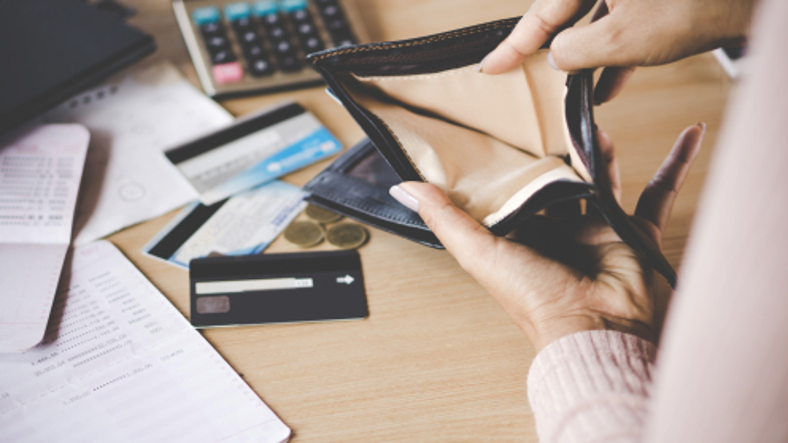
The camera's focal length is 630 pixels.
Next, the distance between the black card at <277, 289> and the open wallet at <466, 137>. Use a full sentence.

The vector from the black card at <277, 289> to the open wallet at <466, 137> has a length of 114 millimeters.

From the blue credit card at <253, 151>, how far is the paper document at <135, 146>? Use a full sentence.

The paper document at <135, 146> lies at a distance from the blue credit card at <253, 151> of about 67 millimeters.

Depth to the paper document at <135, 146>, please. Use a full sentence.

The camera is separated from the paper document at <135, 146> by 359 millimeters.

